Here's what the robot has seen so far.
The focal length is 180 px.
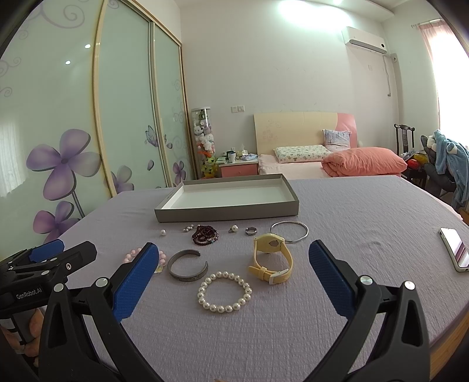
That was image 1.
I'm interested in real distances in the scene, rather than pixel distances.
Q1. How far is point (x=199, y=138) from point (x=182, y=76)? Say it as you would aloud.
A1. three feet

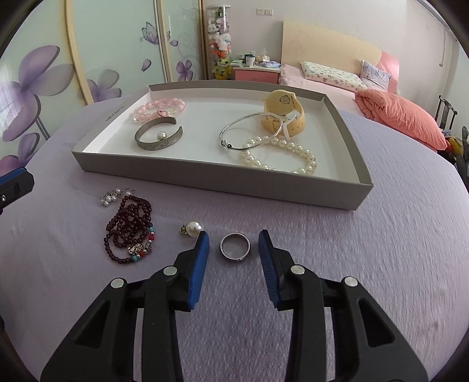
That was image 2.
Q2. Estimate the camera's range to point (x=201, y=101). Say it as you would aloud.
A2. one foot

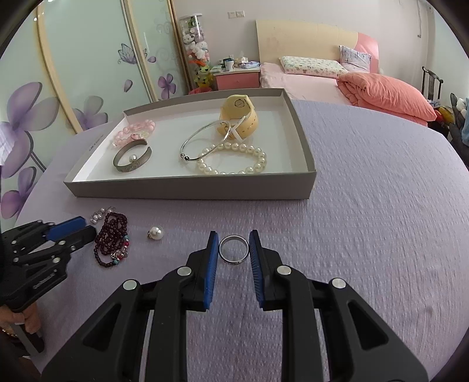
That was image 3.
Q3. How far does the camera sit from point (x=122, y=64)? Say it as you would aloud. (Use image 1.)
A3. three feet

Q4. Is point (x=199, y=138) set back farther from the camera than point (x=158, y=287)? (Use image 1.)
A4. yes

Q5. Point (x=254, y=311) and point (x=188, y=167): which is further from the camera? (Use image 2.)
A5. point (x=188, y=167)

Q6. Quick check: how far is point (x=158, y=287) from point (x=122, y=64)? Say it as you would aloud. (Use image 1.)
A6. five feet

